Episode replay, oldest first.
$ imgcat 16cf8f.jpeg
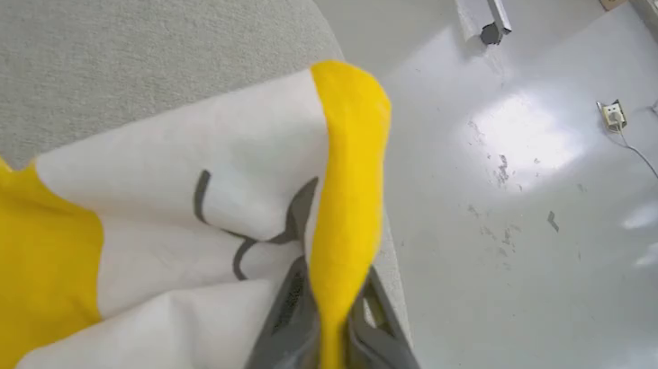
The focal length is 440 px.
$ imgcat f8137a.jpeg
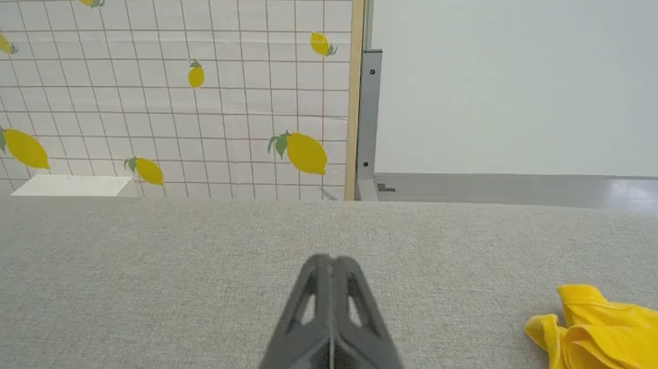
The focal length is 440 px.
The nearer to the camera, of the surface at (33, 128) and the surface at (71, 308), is the surface at (71, 308).
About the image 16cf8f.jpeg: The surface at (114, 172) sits 3.9 in from the camera.
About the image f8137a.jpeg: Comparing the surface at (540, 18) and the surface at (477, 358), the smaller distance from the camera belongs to the surface at (477, 358).
